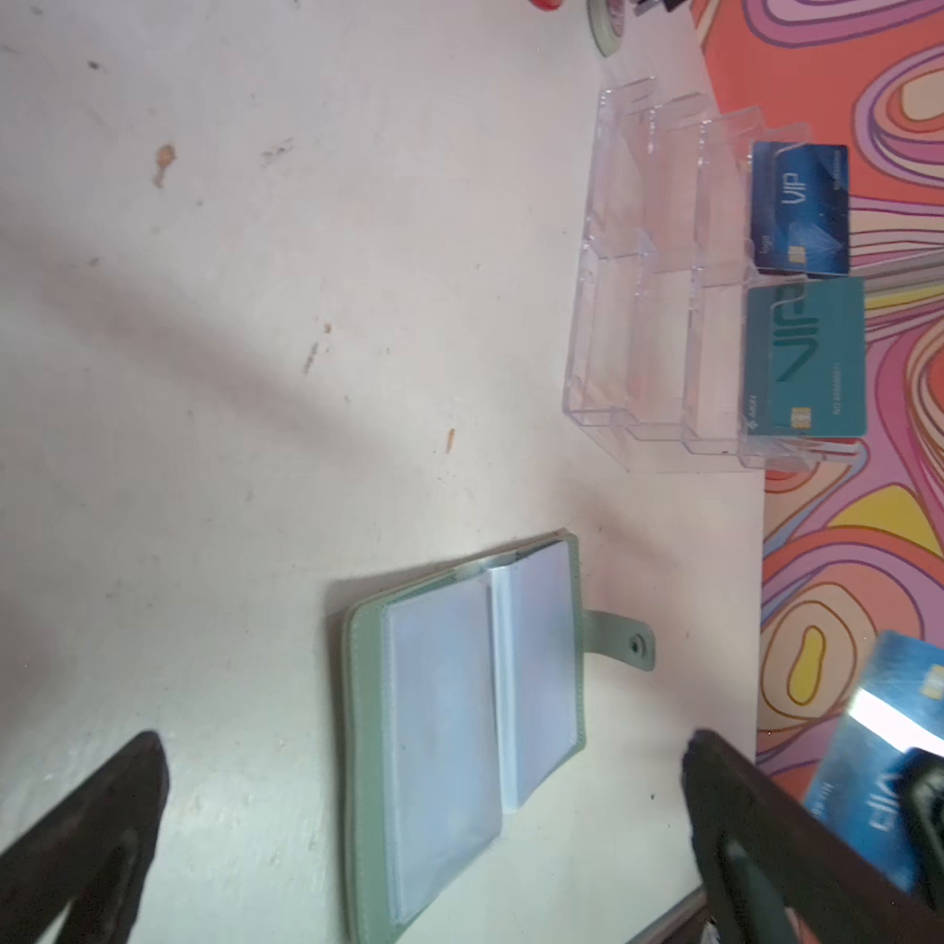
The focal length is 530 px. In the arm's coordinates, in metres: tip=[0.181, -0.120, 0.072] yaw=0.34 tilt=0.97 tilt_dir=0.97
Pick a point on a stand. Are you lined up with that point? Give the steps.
Stand: pixel (645, 245)
Going straight down, the gripper lands at: (226, 684)
Error right in the image ≈ 0.240 m
Error up in the image ≈ 0.179 m
Image right, in the arm's axes = (cos(yaw), sin(yaw)) = (cos(0.34), sin(0.34)) = (0.943, 0.333)
Image up, in the arm's axes = (-sin(yaw), cos(yaw)) = (-0.333, 0.943)
Move = error right × image right + error up × image up = 0.240 × (0.943, 0.333) + 0.179 × (-0.333, 0.943) = (0.167, 0.249) m
Goal = tip + move = (0.181, -0.120) + (0.167, 0.249) = (0.348, 0.129) m
Length of the move = √(0.167² + 0.249²) = 0.300 m
Lined up (within 0.02 m)? 0.300 ≥ 0.02, so no
